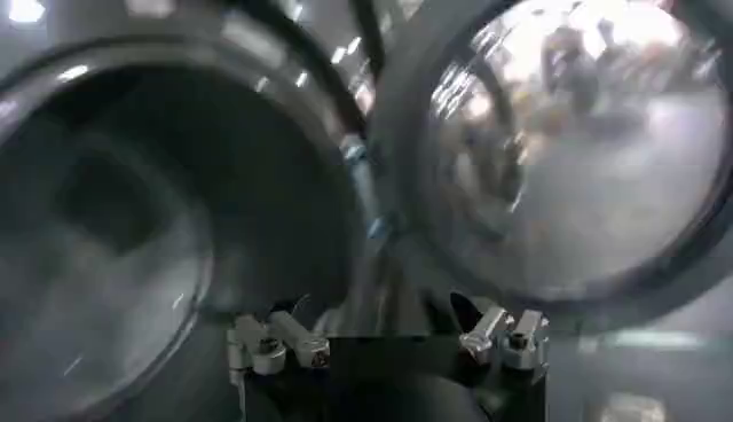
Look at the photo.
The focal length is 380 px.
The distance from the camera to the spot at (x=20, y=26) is 24.9 cm.
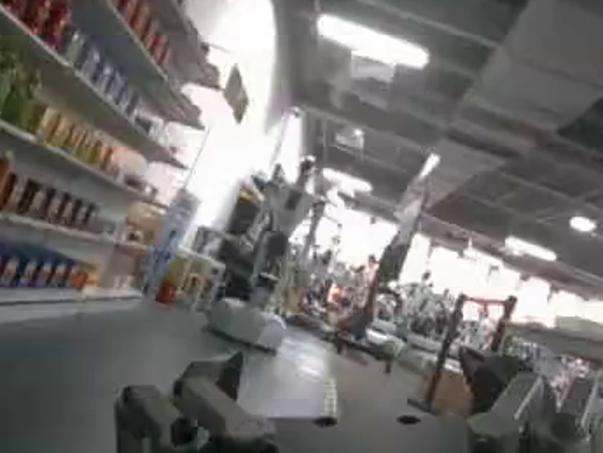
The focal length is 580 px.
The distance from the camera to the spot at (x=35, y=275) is 284.3 cm.
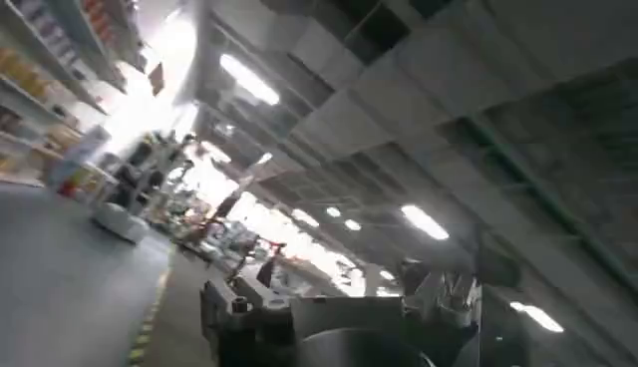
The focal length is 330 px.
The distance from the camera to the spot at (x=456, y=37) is 276.9 cm.
